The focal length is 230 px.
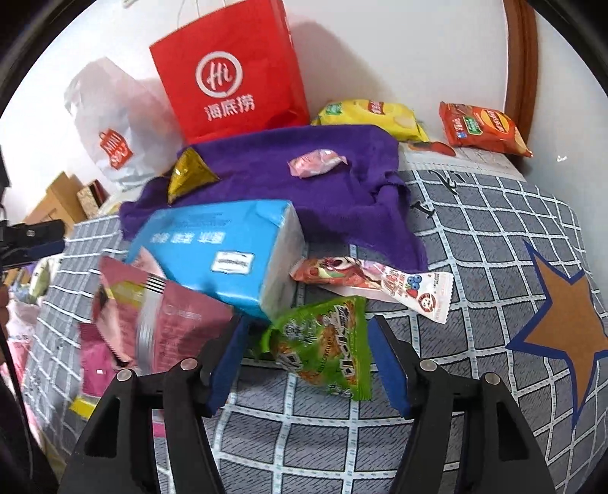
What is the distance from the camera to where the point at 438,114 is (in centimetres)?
36.9

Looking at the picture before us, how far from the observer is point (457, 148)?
31.1 centimetres

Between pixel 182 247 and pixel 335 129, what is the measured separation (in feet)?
0.906

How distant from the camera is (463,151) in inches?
11.85

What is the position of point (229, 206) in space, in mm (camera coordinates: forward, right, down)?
(172, -62, -40)

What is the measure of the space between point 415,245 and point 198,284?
16.5 cm

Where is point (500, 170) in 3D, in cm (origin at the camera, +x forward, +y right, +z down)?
(26.1, 30.6, -14.1)

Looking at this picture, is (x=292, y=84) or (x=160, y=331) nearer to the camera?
(x=160, y=331)

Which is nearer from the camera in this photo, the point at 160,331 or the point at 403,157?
the point at 160,331

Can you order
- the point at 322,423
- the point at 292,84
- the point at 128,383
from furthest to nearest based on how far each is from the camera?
the point at 292,84
the point at 322,423
the point at 128,383

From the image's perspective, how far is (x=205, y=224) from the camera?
0.163m

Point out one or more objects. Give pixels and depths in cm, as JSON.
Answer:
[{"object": "pink snack packet", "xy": [151, 315], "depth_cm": 9.6}, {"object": "blue tissue pack", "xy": [216, 247], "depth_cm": 14.7}, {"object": "red paper bag", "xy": [231, 72], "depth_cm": 26.3}]

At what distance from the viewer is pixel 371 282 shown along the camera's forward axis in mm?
163

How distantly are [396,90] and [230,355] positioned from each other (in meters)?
0.502

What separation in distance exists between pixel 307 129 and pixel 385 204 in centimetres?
21.9

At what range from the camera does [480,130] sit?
0.926 ft

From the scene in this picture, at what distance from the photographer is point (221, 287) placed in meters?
0.131

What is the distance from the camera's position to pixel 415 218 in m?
0.214
